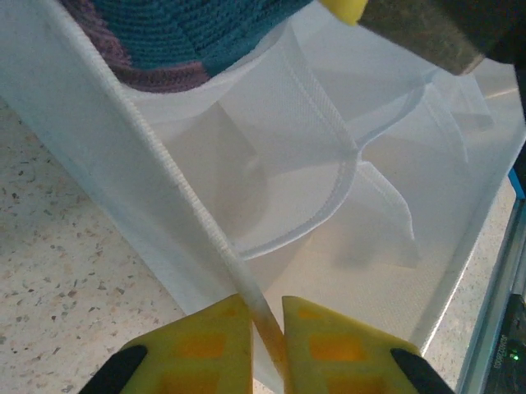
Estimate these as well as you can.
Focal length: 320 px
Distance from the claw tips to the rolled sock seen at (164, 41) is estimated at 0.076 metres.
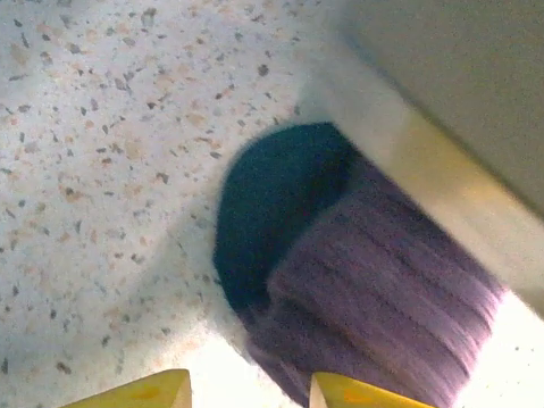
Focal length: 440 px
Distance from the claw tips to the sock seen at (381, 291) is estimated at 0.036 metres.
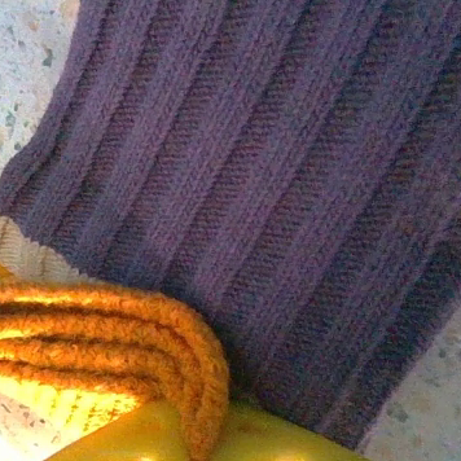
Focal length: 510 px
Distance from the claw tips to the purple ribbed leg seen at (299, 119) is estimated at 0.057 metres.
